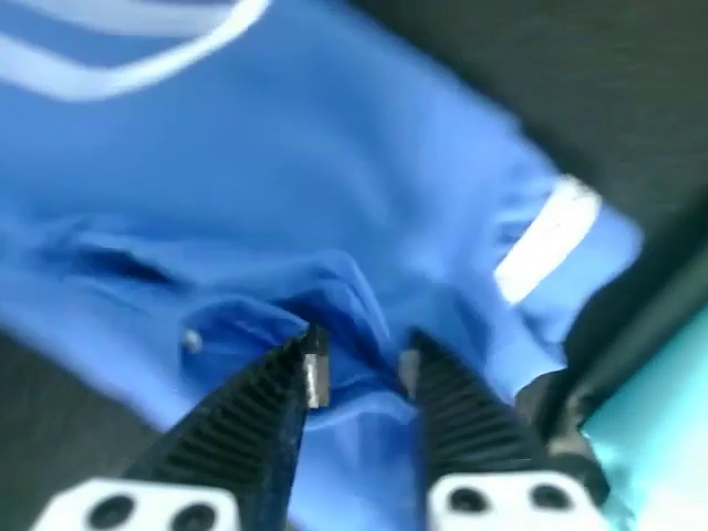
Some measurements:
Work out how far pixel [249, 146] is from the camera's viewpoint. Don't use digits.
Thirteen centimetres

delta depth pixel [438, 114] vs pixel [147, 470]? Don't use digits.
Five centimetres

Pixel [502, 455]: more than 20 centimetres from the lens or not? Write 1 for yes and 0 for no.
0

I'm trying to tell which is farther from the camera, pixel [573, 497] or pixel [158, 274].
Pixel [158, 274]

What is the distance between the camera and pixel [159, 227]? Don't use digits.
Thirteen centimetres

